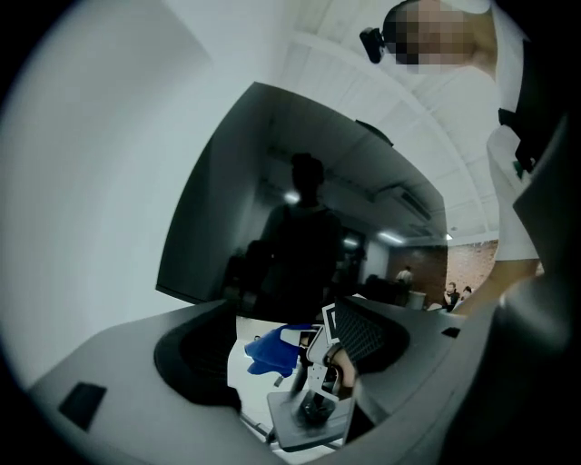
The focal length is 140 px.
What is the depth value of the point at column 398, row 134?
~4.3ft

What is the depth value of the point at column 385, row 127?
~4.3ft

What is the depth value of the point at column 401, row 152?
~5.1ft

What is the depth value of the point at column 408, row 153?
~4.9ft

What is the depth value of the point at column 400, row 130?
~4.1ft

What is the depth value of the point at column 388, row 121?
~4.0ft

